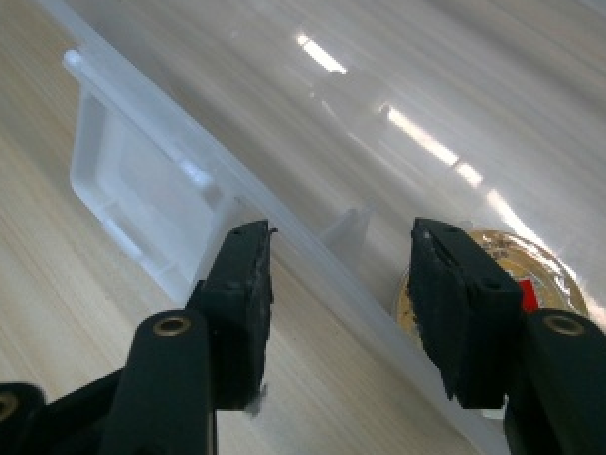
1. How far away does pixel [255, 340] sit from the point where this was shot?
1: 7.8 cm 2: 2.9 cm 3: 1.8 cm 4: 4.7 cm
1
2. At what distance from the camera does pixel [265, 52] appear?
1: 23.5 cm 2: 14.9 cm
1
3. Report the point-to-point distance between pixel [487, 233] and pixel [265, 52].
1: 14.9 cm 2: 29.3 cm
1
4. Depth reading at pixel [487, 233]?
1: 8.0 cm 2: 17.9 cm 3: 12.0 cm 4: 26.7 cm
2
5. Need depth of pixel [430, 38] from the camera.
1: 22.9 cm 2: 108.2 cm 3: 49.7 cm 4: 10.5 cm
1
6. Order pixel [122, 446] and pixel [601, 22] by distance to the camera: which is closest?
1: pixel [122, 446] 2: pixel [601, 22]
1
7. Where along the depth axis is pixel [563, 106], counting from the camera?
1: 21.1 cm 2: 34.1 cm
1
